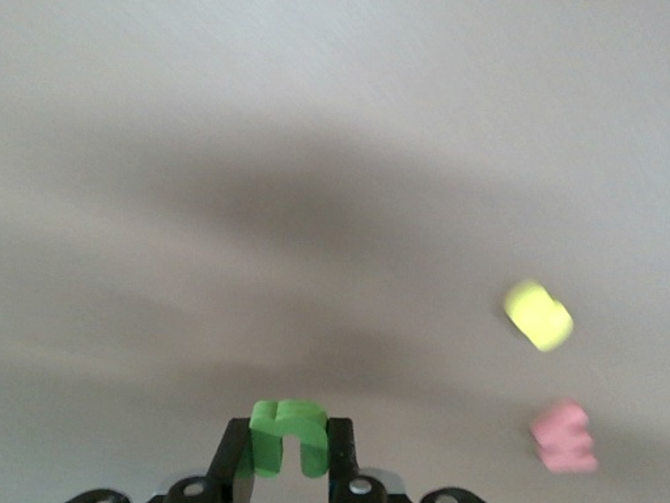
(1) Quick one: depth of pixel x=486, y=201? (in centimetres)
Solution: about 20.5 centimetres
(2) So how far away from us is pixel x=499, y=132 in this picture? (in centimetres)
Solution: about 19.7 centimetres
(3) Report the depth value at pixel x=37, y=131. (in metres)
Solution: about 0.182 metres
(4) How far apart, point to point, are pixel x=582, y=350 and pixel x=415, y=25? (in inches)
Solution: about 6.2 inches
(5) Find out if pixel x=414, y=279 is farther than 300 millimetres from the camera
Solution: no
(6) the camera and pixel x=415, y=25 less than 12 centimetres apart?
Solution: no
